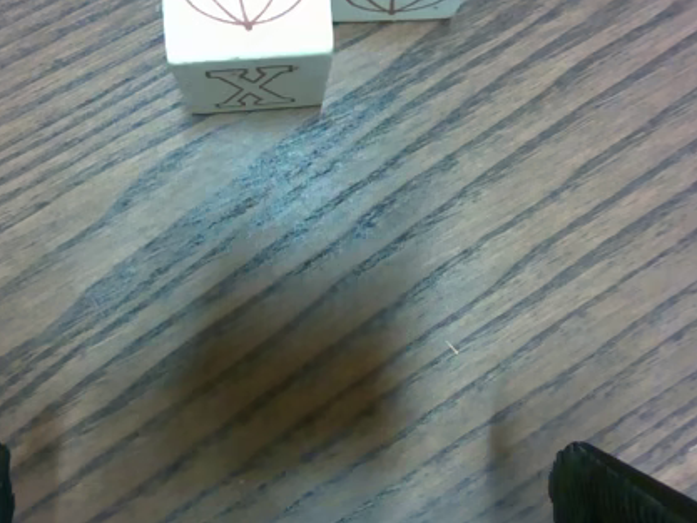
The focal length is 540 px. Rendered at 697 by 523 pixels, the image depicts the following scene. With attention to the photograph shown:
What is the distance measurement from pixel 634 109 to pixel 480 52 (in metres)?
0.039

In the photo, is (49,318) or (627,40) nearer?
(49,318)

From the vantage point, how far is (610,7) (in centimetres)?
13.5

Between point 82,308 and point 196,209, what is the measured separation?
0.110ft

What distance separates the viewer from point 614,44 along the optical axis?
0.135m

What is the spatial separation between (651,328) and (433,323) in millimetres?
51

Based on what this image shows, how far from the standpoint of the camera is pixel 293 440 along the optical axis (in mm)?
120

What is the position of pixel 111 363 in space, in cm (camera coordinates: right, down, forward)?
(-5.3, 2.3, 11.6)

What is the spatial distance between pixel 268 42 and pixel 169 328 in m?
0.064

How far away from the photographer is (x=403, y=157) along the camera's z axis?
0.127 metres

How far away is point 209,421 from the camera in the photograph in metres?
0.118

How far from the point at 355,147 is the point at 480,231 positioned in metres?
0.034

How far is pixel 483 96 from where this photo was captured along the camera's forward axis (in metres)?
0.130

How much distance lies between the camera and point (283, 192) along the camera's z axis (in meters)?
0.123

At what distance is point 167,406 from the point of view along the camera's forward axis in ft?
0.383

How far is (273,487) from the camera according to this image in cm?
11.9

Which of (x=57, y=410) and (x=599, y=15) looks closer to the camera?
(x=57, y=410)

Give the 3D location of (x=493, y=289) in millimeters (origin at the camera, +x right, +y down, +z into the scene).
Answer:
(33, 7, 128)

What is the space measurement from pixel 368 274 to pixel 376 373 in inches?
0.88

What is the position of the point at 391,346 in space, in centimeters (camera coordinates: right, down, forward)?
(0.9, 1.9, 12.4)

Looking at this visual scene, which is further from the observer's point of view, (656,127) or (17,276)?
(656,127)
